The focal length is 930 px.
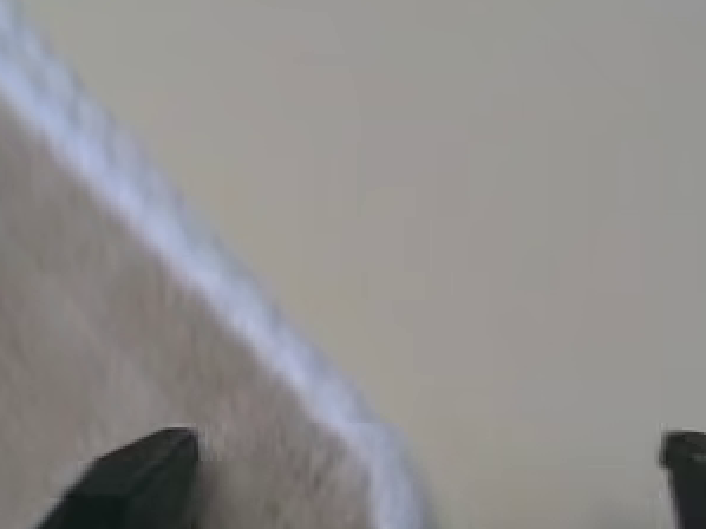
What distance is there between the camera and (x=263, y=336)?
0.19 metres

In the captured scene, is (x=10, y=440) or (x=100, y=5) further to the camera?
(x=100, y=5)

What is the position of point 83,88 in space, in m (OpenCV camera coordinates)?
(-0.060, -0.039, 0.212)

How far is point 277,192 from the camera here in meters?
0.21

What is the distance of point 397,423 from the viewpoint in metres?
0.18

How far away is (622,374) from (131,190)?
11.4cm

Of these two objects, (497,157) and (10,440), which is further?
(497,157)

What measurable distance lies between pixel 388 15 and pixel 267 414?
119 millimetres

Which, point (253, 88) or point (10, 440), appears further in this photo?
point (253, 88)

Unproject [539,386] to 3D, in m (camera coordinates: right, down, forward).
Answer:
(0.040, 0.026, 0.199)

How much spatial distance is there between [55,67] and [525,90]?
11.4 cm

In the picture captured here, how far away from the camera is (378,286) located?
0.664 ft

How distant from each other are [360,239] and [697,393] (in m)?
0.08

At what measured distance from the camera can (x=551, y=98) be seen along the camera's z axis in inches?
9.48

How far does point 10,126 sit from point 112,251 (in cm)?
3.7

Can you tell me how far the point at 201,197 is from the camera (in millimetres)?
204

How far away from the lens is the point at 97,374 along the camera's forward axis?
0.17m

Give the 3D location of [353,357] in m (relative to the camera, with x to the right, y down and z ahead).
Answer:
(0.000, 0.019, 0.191)

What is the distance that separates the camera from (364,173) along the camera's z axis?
219 millimetres

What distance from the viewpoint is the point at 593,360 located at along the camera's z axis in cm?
20.5

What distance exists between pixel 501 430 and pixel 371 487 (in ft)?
0.11
